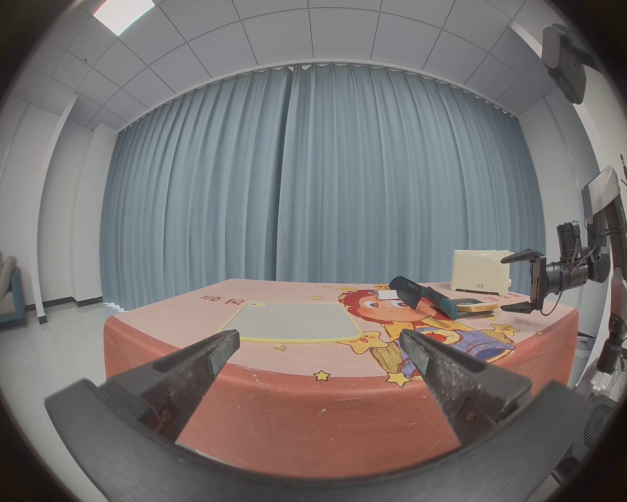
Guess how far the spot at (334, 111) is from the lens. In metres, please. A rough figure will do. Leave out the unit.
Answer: 1.18
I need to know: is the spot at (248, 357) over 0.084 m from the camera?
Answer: Yes
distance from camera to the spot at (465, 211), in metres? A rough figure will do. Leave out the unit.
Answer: 1.13
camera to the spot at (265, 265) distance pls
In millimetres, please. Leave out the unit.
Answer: 1215
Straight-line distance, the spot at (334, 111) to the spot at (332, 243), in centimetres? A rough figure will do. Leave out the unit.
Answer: 112
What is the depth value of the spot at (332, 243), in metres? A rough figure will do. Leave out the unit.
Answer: 1.21
